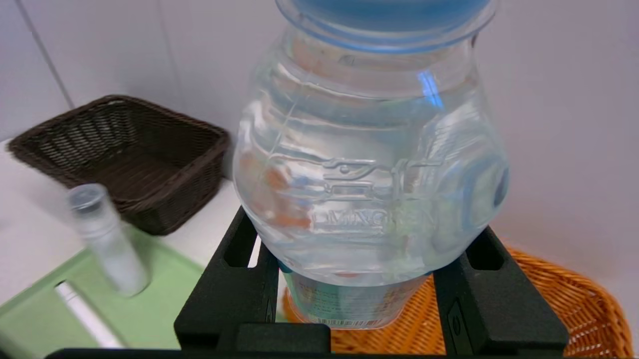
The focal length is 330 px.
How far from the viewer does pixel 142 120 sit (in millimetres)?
573

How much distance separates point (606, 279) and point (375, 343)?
248 millimetres

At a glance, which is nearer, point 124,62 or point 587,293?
point 587,293

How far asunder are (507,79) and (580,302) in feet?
0.820

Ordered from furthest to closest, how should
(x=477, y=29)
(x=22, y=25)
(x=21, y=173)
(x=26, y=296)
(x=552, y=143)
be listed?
(x=22, y=25)
(x=21, y=173)
(x=26, y=296)
(x=552, y=143)
(x=477, y=29)

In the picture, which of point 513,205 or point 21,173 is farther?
point 21,173

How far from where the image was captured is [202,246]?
1.527 ft

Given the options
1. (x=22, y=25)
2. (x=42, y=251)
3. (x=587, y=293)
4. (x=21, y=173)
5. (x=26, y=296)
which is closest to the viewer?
(x=587, y=293)

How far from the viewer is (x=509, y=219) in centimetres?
34.8

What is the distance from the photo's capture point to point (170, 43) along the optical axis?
0.454 m

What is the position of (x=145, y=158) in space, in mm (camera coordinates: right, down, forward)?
(-329, -43, 602)

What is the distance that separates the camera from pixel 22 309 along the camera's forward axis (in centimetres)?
38.0

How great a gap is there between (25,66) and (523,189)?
898 mm

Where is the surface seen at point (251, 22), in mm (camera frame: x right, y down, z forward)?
(-80, -183, 369)

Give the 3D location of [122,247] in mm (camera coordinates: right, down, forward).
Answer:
(-220, 72, 353)

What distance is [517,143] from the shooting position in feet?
0.983

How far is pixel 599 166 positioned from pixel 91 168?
71.4 cm

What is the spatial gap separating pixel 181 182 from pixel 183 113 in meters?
0.166

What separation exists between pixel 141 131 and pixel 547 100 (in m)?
0.611

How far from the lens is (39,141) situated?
0.505m

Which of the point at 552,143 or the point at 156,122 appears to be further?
the point at 156,122

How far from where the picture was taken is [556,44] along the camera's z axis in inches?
9.62

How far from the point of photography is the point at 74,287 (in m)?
0.403
